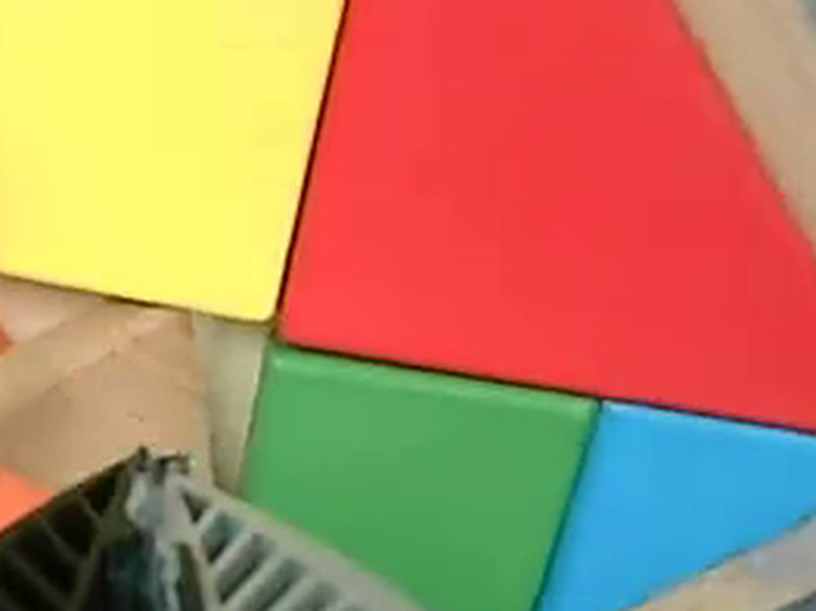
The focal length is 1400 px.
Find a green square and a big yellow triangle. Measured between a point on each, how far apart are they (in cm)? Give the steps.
Green square: pixel (420, 488), depth ≈ 15.2 cm
Big yellow triangle: pixel (113, 20), depth ≈ 13.2 cm
Difference in the image plane ≈ 5.7 cm
Depth difference = 15.2 − 13.2 = 2.0 cm
Distance = √(difference in the image plane² + depth difference²) = √(5.7² + 2.0²) = 6.0 cm
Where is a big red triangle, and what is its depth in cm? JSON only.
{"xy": [544, 147], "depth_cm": 13.5}
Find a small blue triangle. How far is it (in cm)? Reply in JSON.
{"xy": [699, 500], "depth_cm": 15.1}
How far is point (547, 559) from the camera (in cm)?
15.5
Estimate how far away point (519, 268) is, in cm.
14.1
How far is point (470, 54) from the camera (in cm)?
13.2
